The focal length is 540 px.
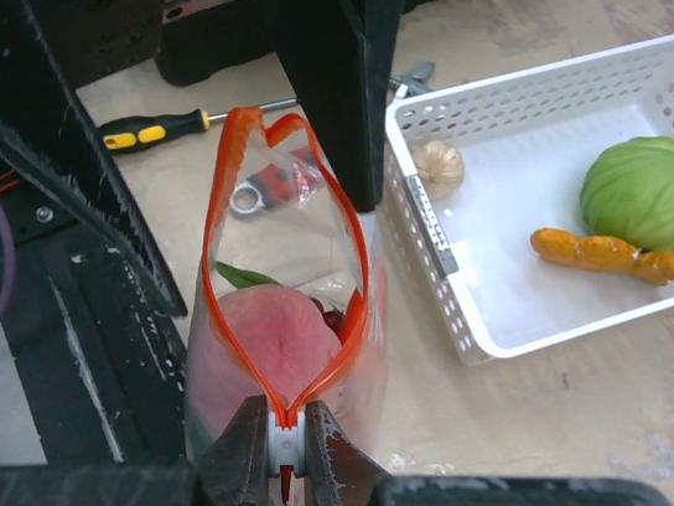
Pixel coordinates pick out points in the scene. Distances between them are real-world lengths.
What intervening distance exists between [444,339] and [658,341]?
0.583 feet

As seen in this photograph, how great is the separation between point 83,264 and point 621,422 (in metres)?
0.452

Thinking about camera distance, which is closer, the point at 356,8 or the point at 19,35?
the point at 19,35

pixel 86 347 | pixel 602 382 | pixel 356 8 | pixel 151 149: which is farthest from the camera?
pixel 151 149

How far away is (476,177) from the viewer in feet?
1.636

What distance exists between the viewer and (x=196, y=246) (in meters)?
0.456

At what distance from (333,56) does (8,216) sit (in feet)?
1.295

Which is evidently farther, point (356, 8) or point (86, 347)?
point (86, 347)

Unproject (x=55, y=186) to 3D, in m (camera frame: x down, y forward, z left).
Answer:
(-0.016, 0.125, 0.068)

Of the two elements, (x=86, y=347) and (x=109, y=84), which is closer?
(x=86, y=347)

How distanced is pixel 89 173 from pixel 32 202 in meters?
0.385

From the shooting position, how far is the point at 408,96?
52.4cm

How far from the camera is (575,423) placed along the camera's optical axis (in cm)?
42.5

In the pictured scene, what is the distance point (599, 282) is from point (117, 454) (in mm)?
413

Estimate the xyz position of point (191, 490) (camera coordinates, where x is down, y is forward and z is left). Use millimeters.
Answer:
(18, 39, 11)

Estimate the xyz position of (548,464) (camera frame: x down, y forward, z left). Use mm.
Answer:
(160, 411, -159)

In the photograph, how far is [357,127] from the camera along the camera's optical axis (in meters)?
0.170

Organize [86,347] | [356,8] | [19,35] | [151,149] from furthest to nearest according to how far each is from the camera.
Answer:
1. [151,149]
2. [86,347]
3. [356,8]
4. [19,35]

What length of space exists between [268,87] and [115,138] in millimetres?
154

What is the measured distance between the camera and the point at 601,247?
0.414 meters

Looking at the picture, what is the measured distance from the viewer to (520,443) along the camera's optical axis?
16.36 inches

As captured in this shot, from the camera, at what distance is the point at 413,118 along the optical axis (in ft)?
1.461

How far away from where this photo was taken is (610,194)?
430mm
